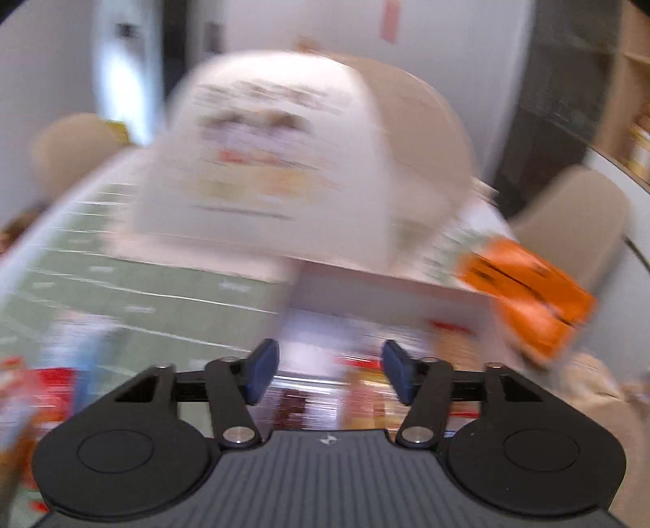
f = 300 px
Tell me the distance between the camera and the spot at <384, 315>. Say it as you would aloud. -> twenty-seven centimetres
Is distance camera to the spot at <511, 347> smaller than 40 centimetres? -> yes
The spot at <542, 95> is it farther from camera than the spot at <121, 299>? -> yes
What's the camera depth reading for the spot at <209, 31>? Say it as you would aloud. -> two hundred seventy-one centimetres
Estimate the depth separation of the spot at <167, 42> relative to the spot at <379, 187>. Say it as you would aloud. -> one hundred ninety-two centimetres
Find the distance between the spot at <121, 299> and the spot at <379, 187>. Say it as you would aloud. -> thirty-one centimetres
